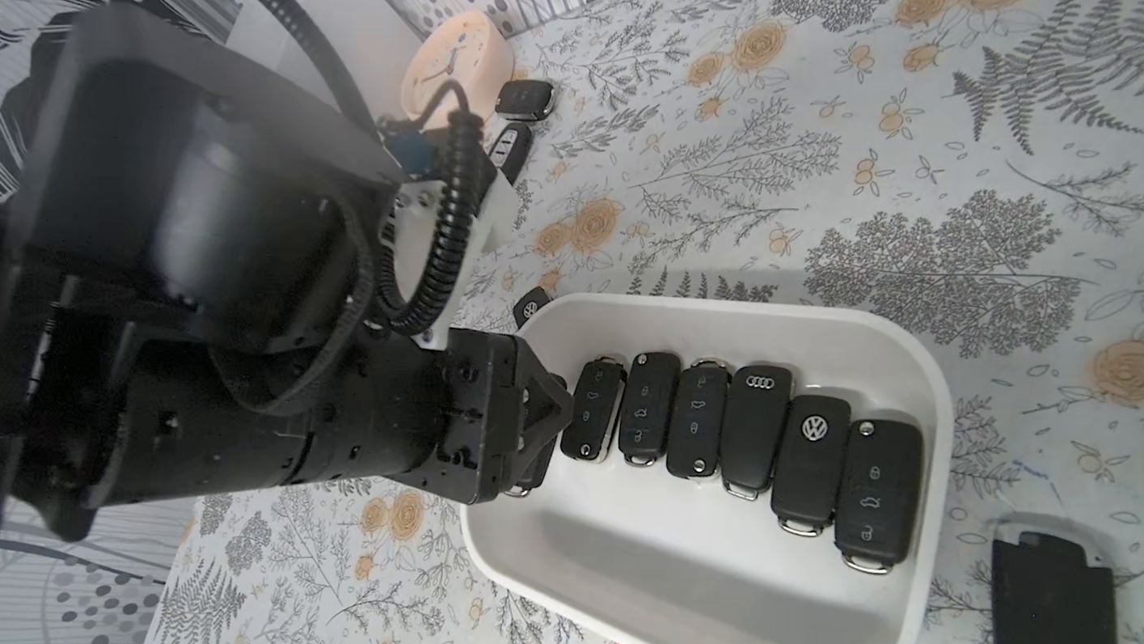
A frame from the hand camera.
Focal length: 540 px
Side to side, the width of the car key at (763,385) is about 1.2 in.
